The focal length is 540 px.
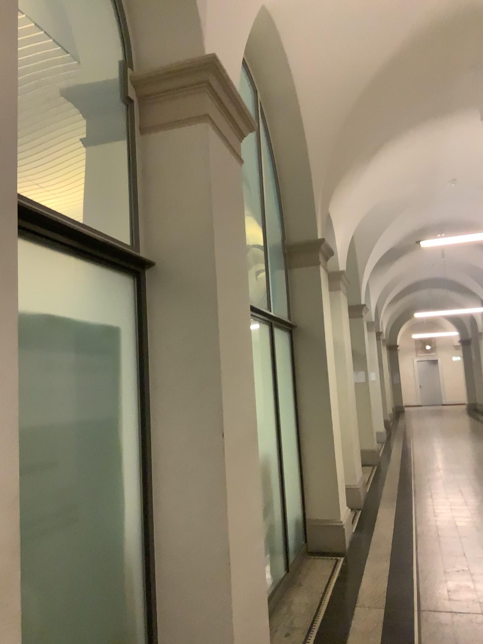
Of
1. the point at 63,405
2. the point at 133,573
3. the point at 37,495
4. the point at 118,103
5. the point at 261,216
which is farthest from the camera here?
the point at 261,216

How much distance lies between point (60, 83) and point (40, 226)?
619 mm

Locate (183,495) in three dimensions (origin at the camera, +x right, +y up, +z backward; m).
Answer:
(-0.24, -0.75, -2.25)

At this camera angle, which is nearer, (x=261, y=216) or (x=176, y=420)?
(x=176, y=420)

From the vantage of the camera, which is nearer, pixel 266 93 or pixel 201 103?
pixel 201 103

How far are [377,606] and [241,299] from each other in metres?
2.64

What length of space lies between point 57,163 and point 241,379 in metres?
1.23

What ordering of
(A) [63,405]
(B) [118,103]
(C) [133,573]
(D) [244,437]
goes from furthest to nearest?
(D) [244,437], (B) [118,103], (C) [133,573], (A) [63,405]

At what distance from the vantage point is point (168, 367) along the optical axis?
2.32 m

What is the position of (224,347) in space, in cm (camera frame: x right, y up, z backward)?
(-7, -14, -229)

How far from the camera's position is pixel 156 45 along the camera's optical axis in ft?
8.05

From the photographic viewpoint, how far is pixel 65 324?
1821 mm

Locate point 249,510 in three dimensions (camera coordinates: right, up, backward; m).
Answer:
(0.04, -0.90, -2.49)

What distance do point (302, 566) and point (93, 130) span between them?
13.3 feet

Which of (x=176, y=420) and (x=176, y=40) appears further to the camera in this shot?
(x=176, y=40)

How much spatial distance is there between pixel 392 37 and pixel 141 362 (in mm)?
4096

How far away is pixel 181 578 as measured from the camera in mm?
2205

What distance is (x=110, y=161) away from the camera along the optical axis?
2330mm

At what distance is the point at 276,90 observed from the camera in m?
4.92

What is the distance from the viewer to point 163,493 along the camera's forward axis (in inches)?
89.5

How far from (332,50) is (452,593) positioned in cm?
448

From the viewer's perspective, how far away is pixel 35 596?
1569mm

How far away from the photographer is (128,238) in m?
2.39
